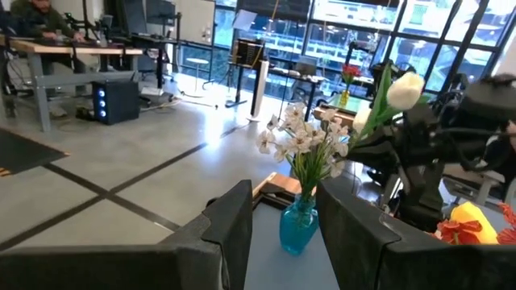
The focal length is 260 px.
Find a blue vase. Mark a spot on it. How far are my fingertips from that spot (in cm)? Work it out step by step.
Where the fingertips would meet: pixel (285, 193), depth ≈ 11.0 cm
Blue vase: pixel (300, 217), depth ≈ 53.2 cm
Ahead = object depth - fingertip depth = 53.2 - 11.0 = 42.2 cm
Right of the fingertips ≈ 7.0 cm
Down from the fingertips ≈ 12.4 cm
Straight-line distance = √(ahead² + right² + down²) = √(42.2² + 7.0² + 12.4²) = 44.5 cm
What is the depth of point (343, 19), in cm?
413.2
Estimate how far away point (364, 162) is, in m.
0.423
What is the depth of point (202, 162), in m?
2.671
